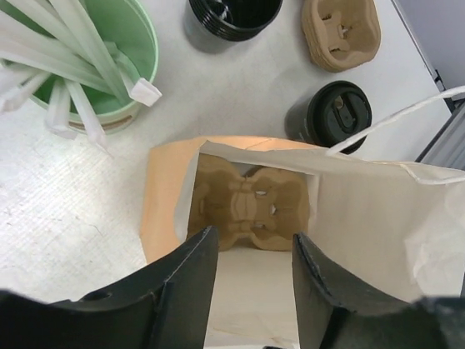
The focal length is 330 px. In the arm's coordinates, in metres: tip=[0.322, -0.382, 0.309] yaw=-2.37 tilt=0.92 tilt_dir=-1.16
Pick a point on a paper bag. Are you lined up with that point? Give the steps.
Paper bag: pixel (387, 220)
Where the gripper would land if it went straight down: (165, 201)
Error right in the picture: about 0.173 m
Error up in the picture: about -0.009 m
Picture right, in the arm's axes = (cos(yaw), sin(yaw)) = (cos(-2.37), sin(-2.37)) = (-0.717, -0.697)
Picture up, in the arm's axes = (-sin(yaw), cos(yaw)) = (0.697, -0.717)
Move = error right * picture right + error up * picture up = 0.173 * (-0.717, -0.697) + (-0.009) * (0.697, -0.717) = (-0.130, -0.114) m
New position = tip + move = (0.322, -0.382) + (-0.130, -0.114) = (0.192, -0.496) m
Length of the move = sqrt((-0.130)^2 + (-0.114)^2) = 0.173 m
Lined up (within 0.02 m)? 0.173 >= 0.02, so no
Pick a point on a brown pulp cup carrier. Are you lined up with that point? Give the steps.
Brown pulp cup carrier: pixel (342, 23)
Where the gripper would land if it went straight down: (165, 201)
Error right in the picture: about 0.239 m
Error up in the picture: about 0.254 m
Picture right, in the arm's axes = (cos(yaw), sin(yaw)) = (cos(-2.37), sin(-2.37)) = (-0.717, -0.697)
Picture up, in the arm's axes = (-sin(yaw), cos(yaw)) = (0.697, -0.717)
Move = error right * picture right + error up * picture up = 0.239 * (-0.717, -0.697) + 0.254 * (0.697, -0.717) = (0.006, -0.349) m
New position = tip + move = (0.322, -0.382) + (0.006, -0.349) = (0.328, -0.731) m
Length of the move = sqrt(0.006^2 + (-0.349)^2) = 0.349 m
Lined up (within 0.02 m)? 0.349 >= 0.02, so no
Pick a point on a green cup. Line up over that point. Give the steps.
Green cup: pixel (122, 23)
Where the gripper would land if it went straight down: (165, 201)
Error right in the picture: about -0.051 m
Error up in the picture: about 0.164 m
Picture right, in the arm's axes = (cos(yaw), sin(yaw)) = (cos(-2.37), sin(-2.37)) = (-0.717, -0.697)
Picture up, in the arm's axes = (-sin(yaw), cos(yaw)) = (0.697, -0.717)
Move = error right * picture right + error up * picture up = -0.051 * (-0.717, -0.697) + 0.164 * (0.697, -0.717) = (0.151, -0.082) m
New position = tip + move = (0.322, -0.382) + (0.151, -0.082) = (0.473, -0.464) m
Length of the move = sqrt(0.151^2 + (-0.082)^2) = 0.172 m
Lined up before moving (within 0.02 m)? 0.172 >= 0.02, so no
